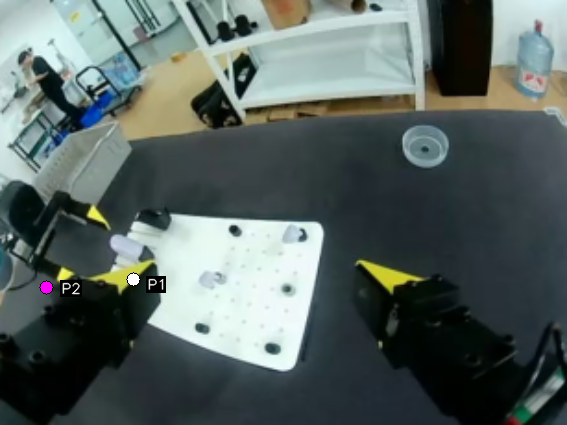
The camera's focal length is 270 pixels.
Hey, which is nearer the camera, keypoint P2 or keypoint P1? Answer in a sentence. That would be keypoint P1.
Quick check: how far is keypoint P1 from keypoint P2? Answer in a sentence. I get 53.7 cm.
